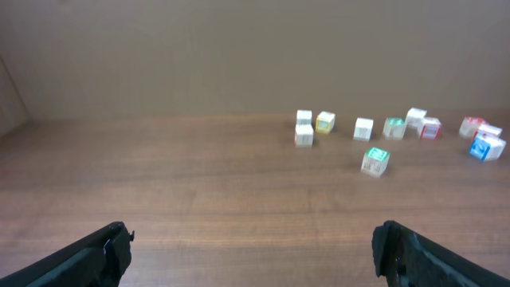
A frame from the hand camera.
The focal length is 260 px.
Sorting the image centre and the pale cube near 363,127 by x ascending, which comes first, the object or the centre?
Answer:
the centre
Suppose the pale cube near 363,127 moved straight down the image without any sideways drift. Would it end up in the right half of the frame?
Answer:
yes
